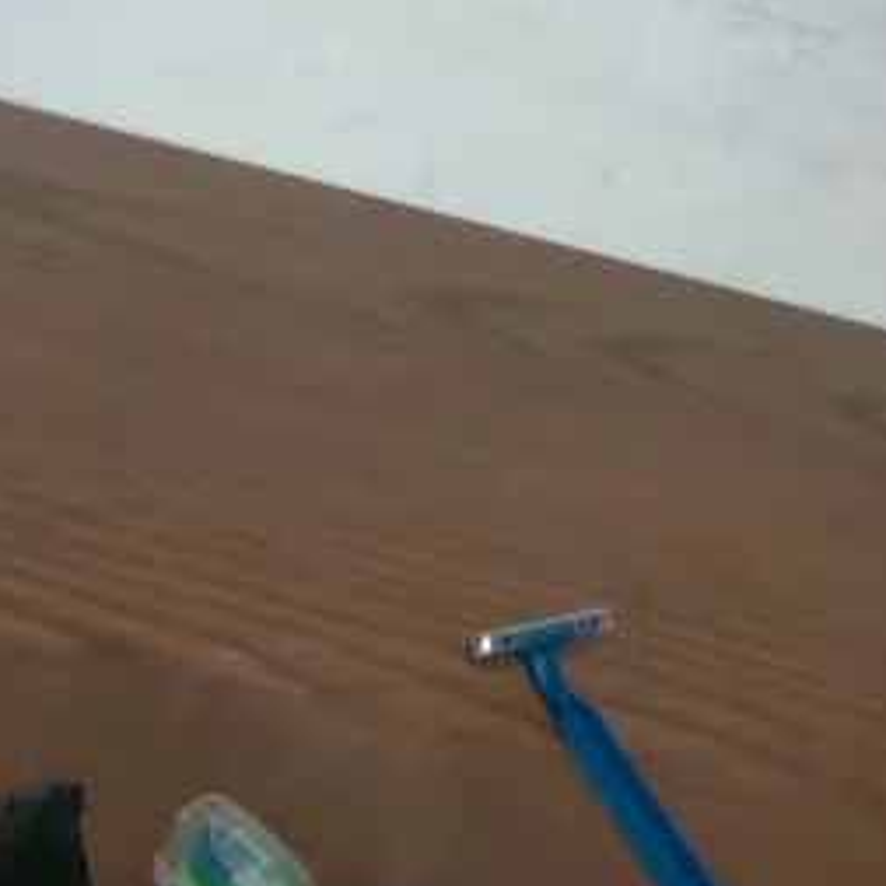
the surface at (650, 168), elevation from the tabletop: 5cm
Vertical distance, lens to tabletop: 25cm
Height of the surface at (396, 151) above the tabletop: 3cm
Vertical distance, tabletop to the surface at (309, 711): 0cm
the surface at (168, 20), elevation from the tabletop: 6cm
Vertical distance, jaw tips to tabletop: 17cm
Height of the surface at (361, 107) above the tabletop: 5cm
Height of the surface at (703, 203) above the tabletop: 4cm
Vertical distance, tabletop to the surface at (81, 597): 0cm
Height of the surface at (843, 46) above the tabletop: 14cm
